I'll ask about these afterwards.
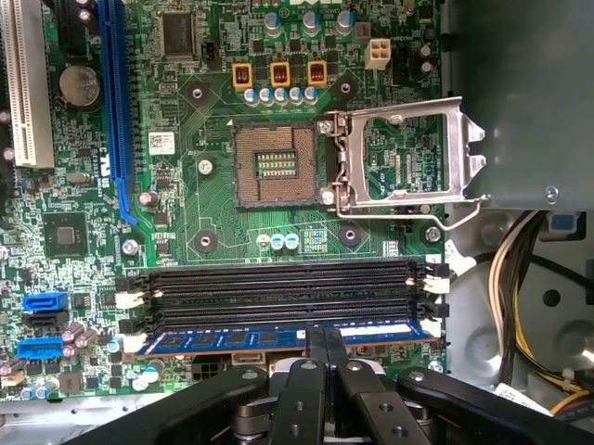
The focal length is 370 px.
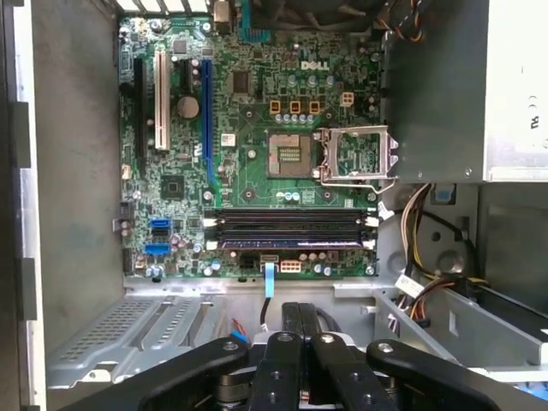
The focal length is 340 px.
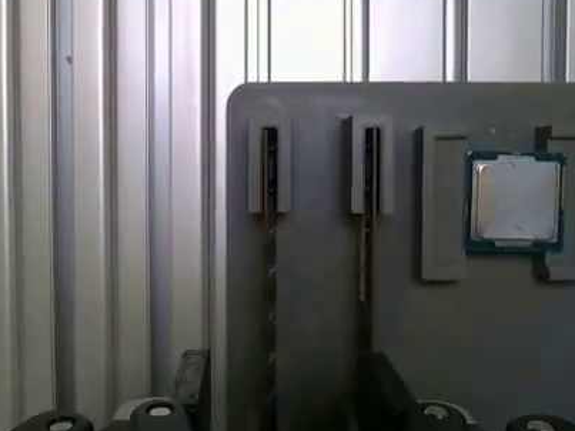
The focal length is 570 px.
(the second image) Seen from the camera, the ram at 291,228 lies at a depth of 12.7 inches.
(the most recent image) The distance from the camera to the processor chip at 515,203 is 8.3 inches.
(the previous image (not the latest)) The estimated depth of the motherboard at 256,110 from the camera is 12.6 inches.
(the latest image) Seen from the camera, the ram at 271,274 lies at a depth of 8.7 inches.
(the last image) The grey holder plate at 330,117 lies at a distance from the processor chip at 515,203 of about 2.9 inches.
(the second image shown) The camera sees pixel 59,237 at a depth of 9.0 inches.
